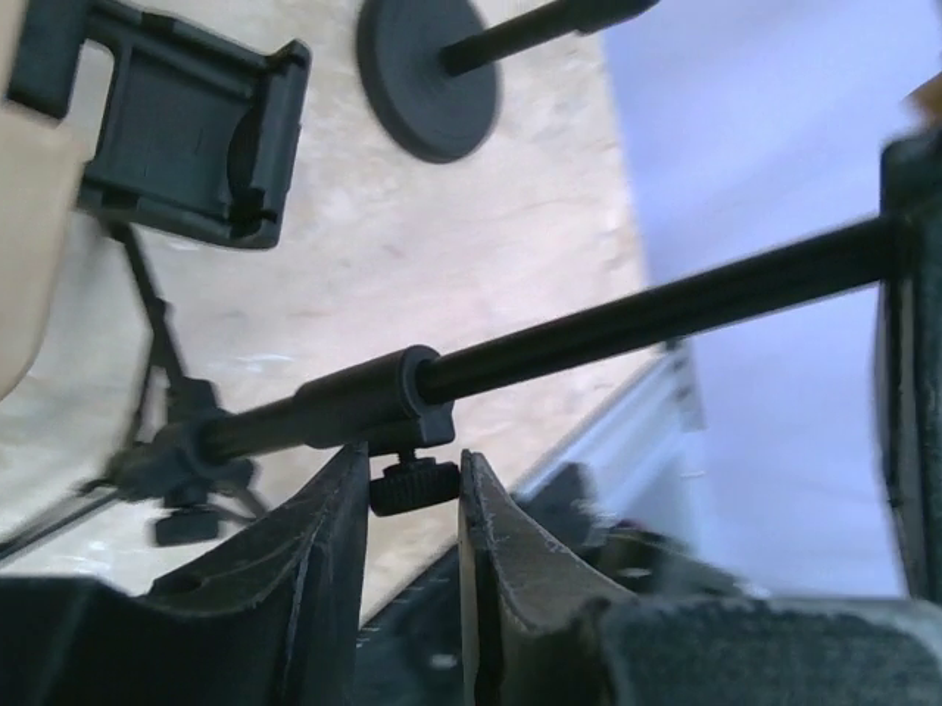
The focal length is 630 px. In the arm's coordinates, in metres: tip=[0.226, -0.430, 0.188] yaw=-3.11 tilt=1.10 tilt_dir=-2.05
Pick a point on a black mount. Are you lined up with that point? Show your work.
Black mount: at (427, 47)
Where the gripper would land if lowered straight down: (414, 462)
Gap right in the image: about 0.141 m
Gap up in the image: about 0.215 m
Image right, in the arm's axes = (cos(yaw), sin(yaw)) = (cos(-3.11), sin(-3.11)) = (-1.000, -0.032)
Image up, in the arm's axes = (-sin(yaw), cos(yaw)) = (0.032, -1.000)
Move = gap right * image right + gap up * image up = 0.141 * (-1.000, -0.032) + 0.215 * (0.032, -1.000) = (-0.134, -0.220) m
Target = tip + move = (0.226, -0.430) + (-0.134, -0.220) = (0.092, -0.650) m
Length of the move = sqrt((-0.134)^2 + (-0.220)^2) = 0.258 m
Lined up (within 0.02 m)? 0.258 >= 0.02, so no
